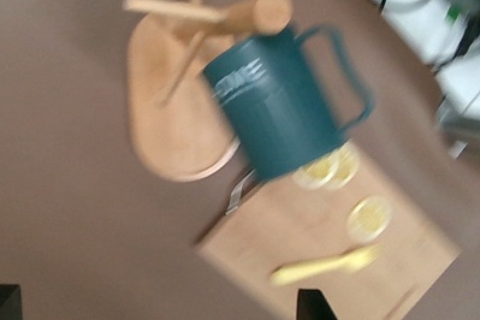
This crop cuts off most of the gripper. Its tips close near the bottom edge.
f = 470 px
Prompt: Relative to where the hand is now, is the cup seen at <277, 104> left or right?
Response: right

Prompt: How far is the fingertip position from the rack seen at <172, 104>? Measure in millimetres. Leave out the unit.
Response: 420

Prompt: Measure how far the cup seen at <277, 104> sits above or below the gripper's centerline in the wrist view. Measure in millimetres. Leave out the unit. Use signs: + is up.
Response: 72

